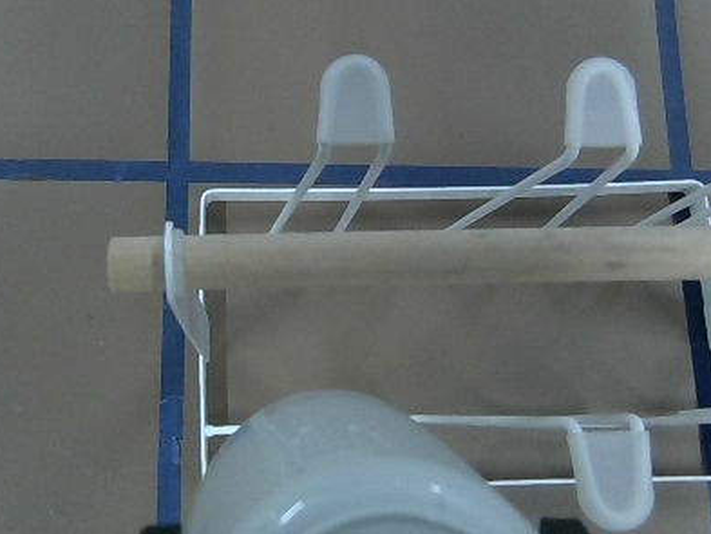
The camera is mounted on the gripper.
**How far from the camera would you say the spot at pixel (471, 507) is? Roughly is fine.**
14 cm

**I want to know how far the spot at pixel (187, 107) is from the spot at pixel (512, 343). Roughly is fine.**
18 cm

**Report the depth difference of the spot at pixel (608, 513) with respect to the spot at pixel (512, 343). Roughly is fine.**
-17 cm

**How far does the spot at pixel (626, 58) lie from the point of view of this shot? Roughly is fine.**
42 cm

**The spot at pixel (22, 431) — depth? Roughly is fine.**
35 cm

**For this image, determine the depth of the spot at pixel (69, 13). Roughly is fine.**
39 cm

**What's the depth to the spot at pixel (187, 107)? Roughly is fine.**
39 cm

